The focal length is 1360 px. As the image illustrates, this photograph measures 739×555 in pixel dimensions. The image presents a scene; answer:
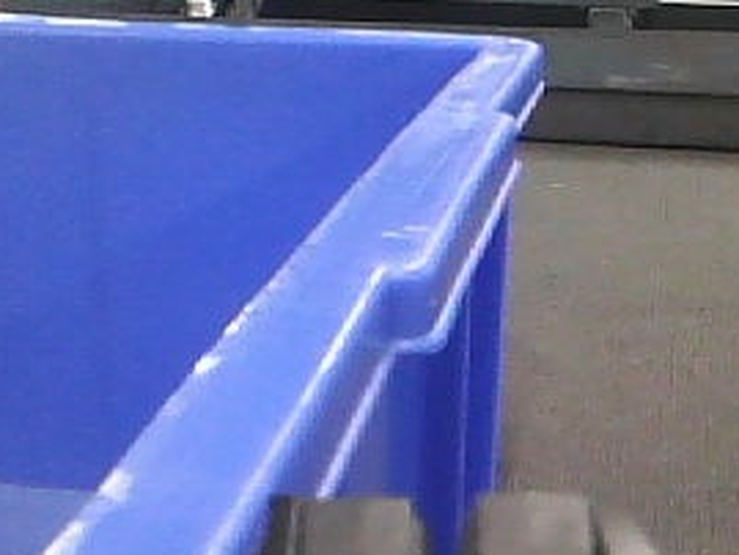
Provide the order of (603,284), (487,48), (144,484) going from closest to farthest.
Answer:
1. (144,484)
2. (487,48)
3. (603,284)

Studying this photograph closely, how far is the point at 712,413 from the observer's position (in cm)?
58.4

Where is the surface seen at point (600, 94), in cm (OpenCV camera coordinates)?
(17.8, -14.2, 103.7)

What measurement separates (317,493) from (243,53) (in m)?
0.287

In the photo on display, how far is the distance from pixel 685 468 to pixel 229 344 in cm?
38.0

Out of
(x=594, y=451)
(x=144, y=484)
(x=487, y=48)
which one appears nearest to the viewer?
(x=144, y=484)

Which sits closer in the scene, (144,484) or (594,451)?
(144,484)

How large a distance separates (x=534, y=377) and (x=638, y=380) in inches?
1.87

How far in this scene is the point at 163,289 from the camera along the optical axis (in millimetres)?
471

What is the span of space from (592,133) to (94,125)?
64.9 cm

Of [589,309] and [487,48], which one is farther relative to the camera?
[589,309]

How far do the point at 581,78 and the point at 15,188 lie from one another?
64.5 centimetres

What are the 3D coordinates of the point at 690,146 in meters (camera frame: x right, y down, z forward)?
(0.246, -0.100, 1.030)

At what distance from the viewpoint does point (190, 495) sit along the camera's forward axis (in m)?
0.146

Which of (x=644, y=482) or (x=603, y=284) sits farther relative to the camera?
(x=603, y=284)

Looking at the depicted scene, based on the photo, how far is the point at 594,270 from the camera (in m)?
0.765

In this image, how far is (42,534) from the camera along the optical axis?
1.518ft

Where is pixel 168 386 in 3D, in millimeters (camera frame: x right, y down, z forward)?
(-70, 38, 480)

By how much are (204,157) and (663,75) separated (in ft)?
2.108

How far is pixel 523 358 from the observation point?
64.4 centimetres

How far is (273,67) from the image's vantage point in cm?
43.9

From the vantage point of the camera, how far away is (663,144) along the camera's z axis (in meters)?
1.036

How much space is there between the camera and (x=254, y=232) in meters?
0.458
